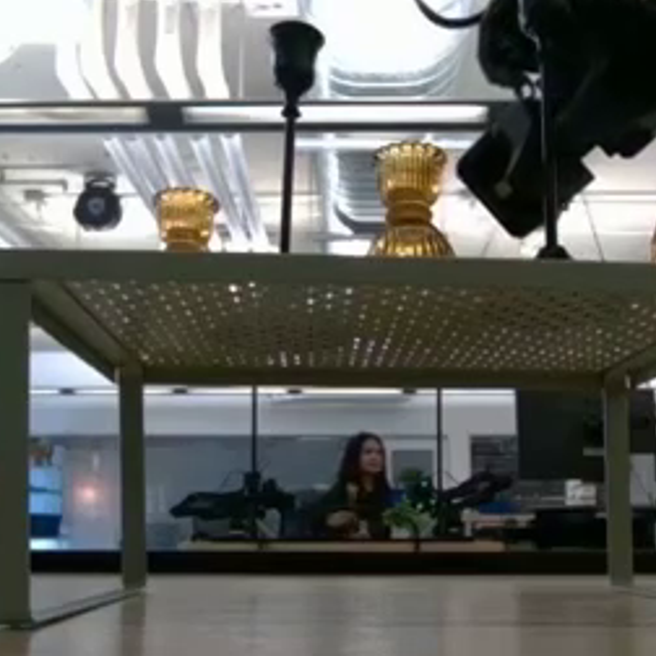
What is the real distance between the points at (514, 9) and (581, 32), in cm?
3.8
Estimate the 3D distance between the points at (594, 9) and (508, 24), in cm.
4.5
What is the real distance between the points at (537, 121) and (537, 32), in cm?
5.1
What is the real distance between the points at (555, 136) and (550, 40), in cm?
5.3
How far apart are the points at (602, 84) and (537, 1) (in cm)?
8.6
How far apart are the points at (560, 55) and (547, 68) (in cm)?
1.0
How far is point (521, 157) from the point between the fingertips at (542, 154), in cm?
2.2
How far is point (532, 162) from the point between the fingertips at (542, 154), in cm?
2.6
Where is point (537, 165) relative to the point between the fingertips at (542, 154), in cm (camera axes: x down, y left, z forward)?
-0.4, -0.3, 2.7
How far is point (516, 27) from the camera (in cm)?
45.9
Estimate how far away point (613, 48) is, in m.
0.398
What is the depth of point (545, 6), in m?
0.446
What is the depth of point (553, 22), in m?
0.452
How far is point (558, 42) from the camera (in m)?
0.460
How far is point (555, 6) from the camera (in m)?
0.445
